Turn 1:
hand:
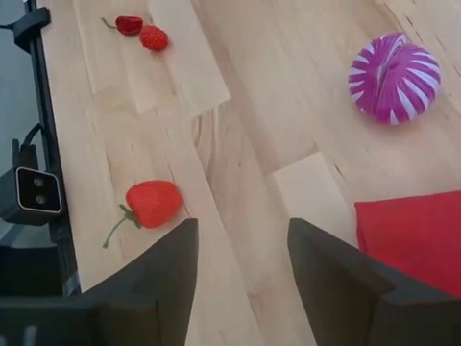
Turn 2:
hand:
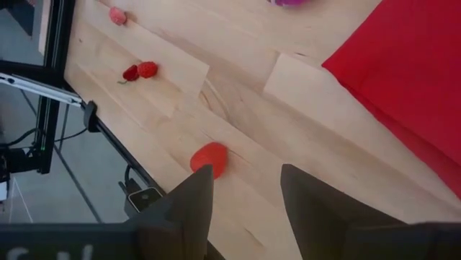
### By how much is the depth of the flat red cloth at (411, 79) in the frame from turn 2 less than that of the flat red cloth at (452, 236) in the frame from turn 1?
23 millimeters

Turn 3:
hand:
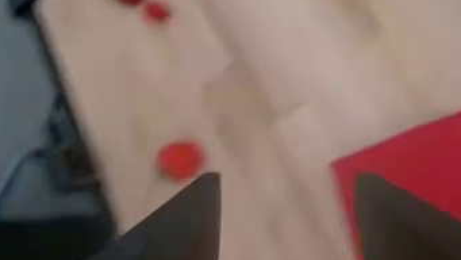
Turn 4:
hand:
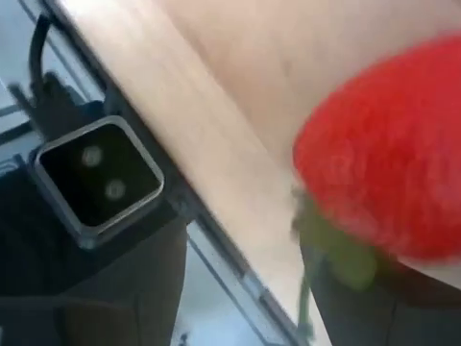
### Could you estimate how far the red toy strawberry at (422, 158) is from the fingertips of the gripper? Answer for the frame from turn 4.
65 millimeters

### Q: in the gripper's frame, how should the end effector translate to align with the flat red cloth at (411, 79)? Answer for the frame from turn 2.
Right: 110 millimeters / up: 34 millimeters

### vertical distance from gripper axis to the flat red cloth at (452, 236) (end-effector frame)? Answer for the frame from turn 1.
Down: 38 millimeters

